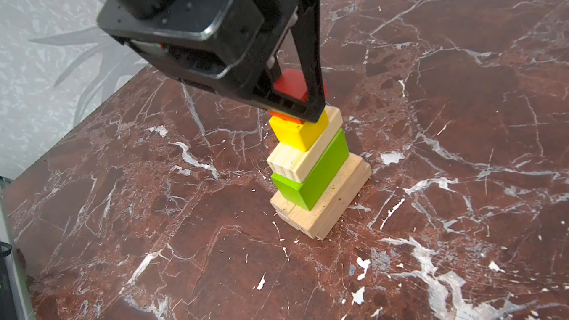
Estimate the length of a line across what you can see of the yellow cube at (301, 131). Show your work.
Actual span: about 3.5 cm
Edge pixels: (275, 135), (324, 129)
Span in pixels = sqrt((324 - 275)^2 + (135 - 129)^2) = 49 px
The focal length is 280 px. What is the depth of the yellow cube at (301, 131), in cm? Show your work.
Distance from the camera = focal length * actual span / span in pixels = 280 * 3.5 / 49 = 20.0 cm
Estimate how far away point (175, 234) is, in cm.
30.4
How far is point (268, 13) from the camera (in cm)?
10.8
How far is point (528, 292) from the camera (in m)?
0.181
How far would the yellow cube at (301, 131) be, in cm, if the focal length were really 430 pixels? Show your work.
Distance from the camera = focal length * actual span / span in pixels = 430 * 3.5 / 49 = 30.7 cm
